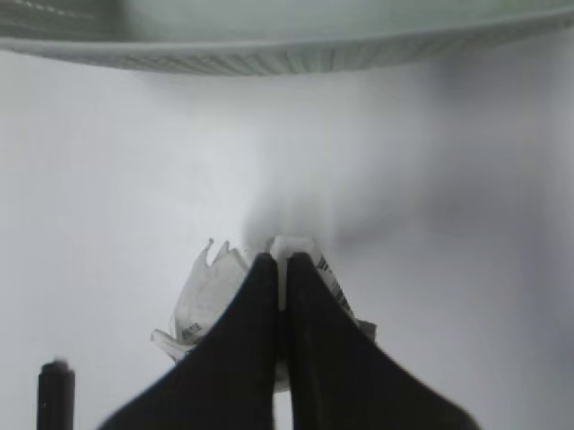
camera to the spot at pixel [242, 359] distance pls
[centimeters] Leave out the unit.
7.2
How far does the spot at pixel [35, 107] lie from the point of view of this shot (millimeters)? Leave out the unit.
189
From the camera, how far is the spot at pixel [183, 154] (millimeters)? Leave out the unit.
189
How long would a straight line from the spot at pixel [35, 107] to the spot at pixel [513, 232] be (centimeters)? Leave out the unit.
20.8
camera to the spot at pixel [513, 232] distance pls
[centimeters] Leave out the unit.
18.5
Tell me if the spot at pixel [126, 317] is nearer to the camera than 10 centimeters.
nope
